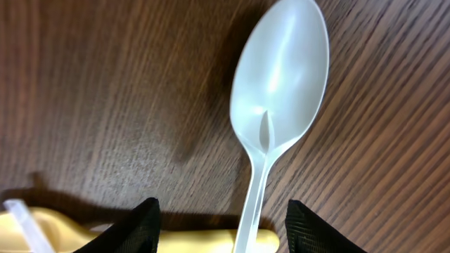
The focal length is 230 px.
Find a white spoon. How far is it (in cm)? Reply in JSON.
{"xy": [282, 70], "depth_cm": 8.7}
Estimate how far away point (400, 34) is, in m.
0.092
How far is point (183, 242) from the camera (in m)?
0.119
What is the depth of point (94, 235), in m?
0.117
